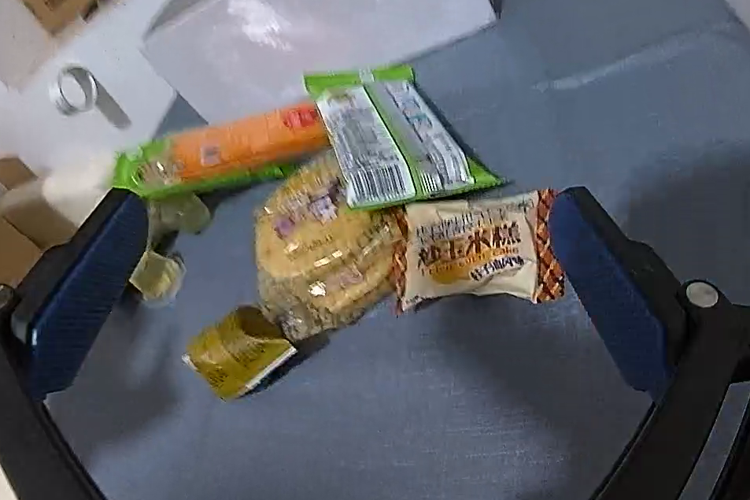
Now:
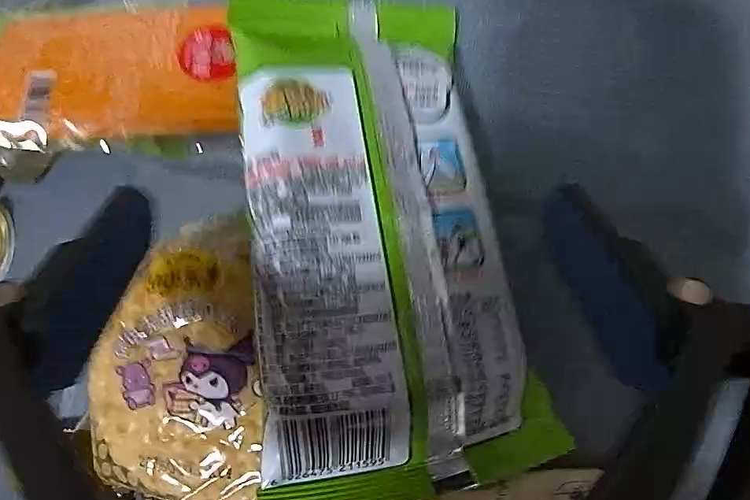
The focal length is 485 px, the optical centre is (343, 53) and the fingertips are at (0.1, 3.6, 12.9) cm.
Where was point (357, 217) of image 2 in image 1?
[372, 120]
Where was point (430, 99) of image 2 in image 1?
[399, 88]
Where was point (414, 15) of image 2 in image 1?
[389, 70]
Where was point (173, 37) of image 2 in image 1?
[279, 117]
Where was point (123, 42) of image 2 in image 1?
[252, 125]
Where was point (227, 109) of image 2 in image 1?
[312, 136]
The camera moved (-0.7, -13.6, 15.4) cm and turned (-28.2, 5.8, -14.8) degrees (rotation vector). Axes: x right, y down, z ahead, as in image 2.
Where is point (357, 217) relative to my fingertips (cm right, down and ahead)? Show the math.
Same point in image 1: (372, 120)
Lens distortion: small
Corrected for the turn = (372, 120) rotated by (28.2, -5.8, 14.8) degrees = (336, -125)
Shift in y = -125 − 217 = -342 px
Pixels from centre = -125 − 53 = -178 px
Depth = (focal length × move down − pixels from centre × move ahead) / shift = (485 × (-13.6) − (-178) × 15.4) / (-342) = (-6596 − (-2741.2)) / (-342) = -3854.8 / (-342) = 11.3 cm
Right of the camera ≈ 0.3 cm
Down from the camera ≈ 4.0 cm
From the fingertips = (right, down, depth) − fingertips = (0.3, 4.0, 11.3) − (0.1, 3.6, 12.9) = (0.2, 0.4, -1.6) cm
Is that point where the fingertips would close? yes
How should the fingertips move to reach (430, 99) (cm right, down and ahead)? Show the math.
Same point in image 1: (399, 88)
Lens distortion: small
Corrected for the turn = (399, 88) rotated by (28.2, -5.8, 14.8) degrees = (373, -152)
Shift in y = -152 − 99 = -251 px
Pixels from centre = -152 − 53 = -205 px
Depth = (focal length × move down − pixels from centre × move ahead) / shift = (485 × (-13.6) − (-205) × 15.4) / (-251) = (-6596 − (-3157)) / (-251) = -3439 / (-251) = 13.7 cm
Right of the camera = (x − centre x) × depth / focal length = (430 − 343) × 13.7 / 485 = 2.5 cm
Down from the camera = (y − centre y) × depth / focal length = (99 − 53) × 13.7 / 485 = 1.3 cm
From the fingertips = (right, down, depth) − fingertips = (2.5, 1.3, 13.7) − (0.1, 3.6, 12.9) = (2.4, -2.3, 0.8) cm
Is that point where the fingertips would close? no
